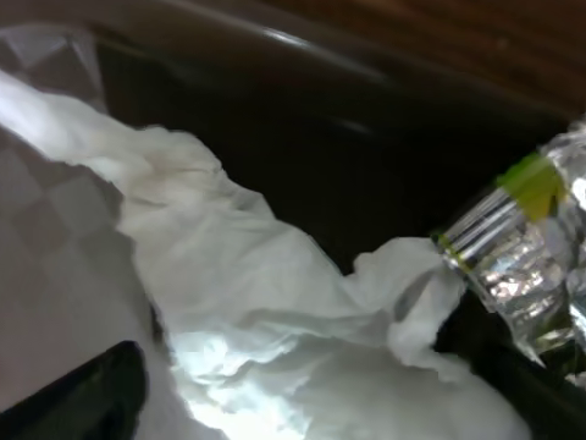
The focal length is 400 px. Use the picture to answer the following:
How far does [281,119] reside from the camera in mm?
94

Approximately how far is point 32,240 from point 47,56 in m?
0.044

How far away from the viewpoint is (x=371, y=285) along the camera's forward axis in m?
0.077

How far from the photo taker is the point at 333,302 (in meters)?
0.076

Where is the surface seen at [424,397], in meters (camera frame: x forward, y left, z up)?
(0.071, -0.024, -0.032)

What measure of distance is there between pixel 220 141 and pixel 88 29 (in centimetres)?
3.8

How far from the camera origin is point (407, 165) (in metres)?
0.095

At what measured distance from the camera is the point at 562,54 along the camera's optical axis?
8.6 cm

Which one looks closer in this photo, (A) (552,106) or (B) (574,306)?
(B) (574,306)

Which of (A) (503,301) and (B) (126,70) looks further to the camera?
(B) (126,70)

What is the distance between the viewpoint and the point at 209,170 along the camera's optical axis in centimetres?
8.3

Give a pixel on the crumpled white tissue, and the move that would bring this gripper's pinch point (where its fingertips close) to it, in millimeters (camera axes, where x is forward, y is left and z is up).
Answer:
(265, 319), offset (-20, 7, 15)

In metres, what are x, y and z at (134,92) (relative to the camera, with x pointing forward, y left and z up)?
(0.094, 0.037, 0.030)

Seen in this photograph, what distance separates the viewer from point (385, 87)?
9.0 cm

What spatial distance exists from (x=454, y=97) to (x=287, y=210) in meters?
0.048

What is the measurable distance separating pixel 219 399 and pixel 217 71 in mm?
70

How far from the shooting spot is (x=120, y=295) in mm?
104
